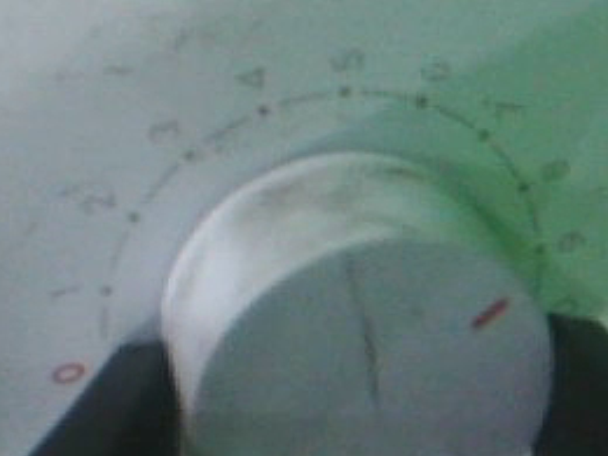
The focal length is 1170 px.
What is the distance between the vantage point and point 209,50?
110 mm

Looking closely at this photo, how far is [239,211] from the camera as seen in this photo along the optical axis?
0.369 ft

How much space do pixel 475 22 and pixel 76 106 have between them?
4.0 centimetres

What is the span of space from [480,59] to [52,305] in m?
0.05

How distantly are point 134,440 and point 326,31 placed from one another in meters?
0.04

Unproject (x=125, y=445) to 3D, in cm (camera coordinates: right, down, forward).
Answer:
(-1.5, 1.8, 9.9)

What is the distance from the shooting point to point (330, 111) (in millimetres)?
115

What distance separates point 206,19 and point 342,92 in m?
0.02

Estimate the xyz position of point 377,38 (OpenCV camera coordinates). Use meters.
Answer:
(0.007, -0.019, 0.113)

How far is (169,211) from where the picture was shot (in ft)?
0.38

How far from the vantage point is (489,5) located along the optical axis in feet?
0.38

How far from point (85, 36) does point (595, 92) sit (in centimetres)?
5.3

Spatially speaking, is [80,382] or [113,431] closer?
[113,431]

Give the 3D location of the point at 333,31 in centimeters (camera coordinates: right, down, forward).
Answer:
(0.3, -1.9, 11.2)

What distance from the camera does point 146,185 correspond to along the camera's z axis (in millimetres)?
115

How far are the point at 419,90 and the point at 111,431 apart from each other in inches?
1.75

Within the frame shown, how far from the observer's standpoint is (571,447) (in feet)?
0.34

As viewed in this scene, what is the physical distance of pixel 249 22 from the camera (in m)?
0.11

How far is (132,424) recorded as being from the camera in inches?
3.99
